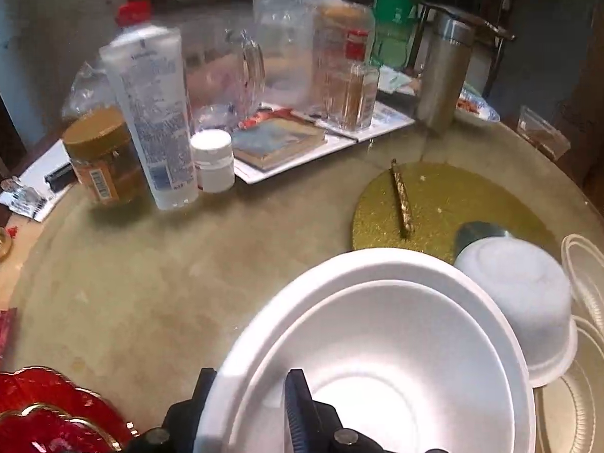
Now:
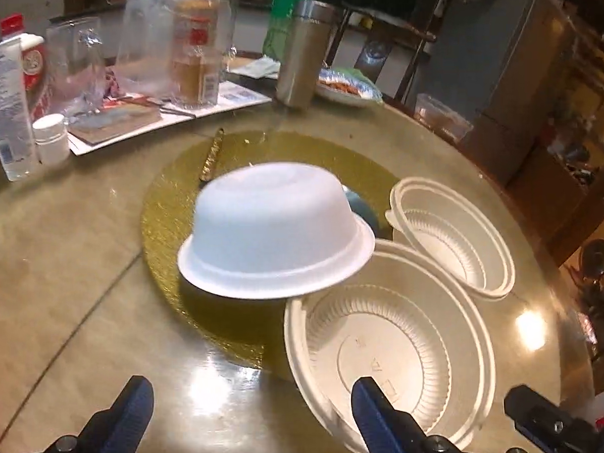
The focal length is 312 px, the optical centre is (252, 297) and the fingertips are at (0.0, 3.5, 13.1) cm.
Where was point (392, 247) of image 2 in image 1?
[581, 322]
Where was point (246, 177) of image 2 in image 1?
[496, 261]
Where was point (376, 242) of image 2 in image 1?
[574, 319]
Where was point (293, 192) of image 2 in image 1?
[554, 295]
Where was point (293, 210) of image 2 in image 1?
[554, 314]
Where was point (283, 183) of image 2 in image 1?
[538, 279]
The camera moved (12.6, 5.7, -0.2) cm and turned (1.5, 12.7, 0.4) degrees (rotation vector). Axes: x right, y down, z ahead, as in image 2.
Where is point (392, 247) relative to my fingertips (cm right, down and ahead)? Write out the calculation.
In image 1: (581, 322)
Lens distortion: too large to triangulate
Estimated depth: about 20.1 cm
Right of the camera: about 9.8 cm
Down from the camera: about -3.5 cm
From the fingertips = (right, down, depth) - fingertips = (9.8, -3.5, 20.1) - (0.0, 3.5, 13.1) = (9.8, -7.0, 7.0) cm
Between the fingers? no
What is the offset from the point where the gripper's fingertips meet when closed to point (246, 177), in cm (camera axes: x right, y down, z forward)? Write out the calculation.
In image 1: (496, 261)
Lens distortion: too large to triangulate
Estimated depth: about 18.4 cm
Right of the camera: about -0.4 cm
Down from the camera: about -7.5 cm
From the fingertips = (right, down, depth) - fingertips = (-0.4, -7.5, 18.4) - (0.0, 3.5, 13.1) = (-0.4, -11.0, 5.3) cm
Between the fingers? no
